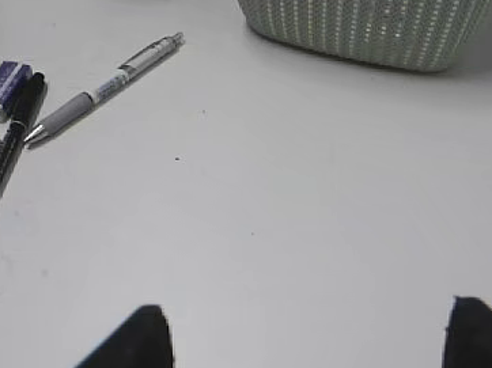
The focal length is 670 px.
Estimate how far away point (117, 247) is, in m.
0.389
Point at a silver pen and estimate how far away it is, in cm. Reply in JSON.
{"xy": [167, 46], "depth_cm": 49.1}
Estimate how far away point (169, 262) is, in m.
0.384
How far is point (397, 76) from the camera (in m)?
0.494
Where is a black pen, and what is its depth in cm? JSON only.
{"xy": [34, 90], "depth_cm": 45.4}
